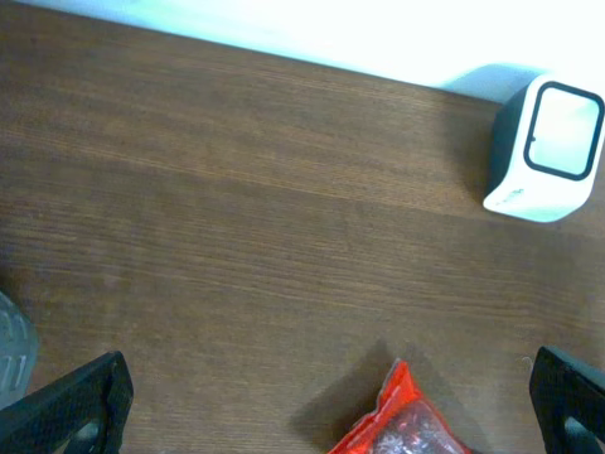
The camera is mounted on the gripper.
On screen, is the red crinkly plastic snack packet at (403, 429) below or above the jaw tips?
below
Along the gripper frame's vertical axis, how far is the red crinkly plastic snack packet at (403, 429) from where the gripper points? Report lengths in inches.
8.6 in down
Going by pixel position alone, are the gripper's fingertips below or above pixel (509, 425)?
above
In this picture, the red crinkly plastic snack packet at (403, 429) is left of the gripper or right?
right
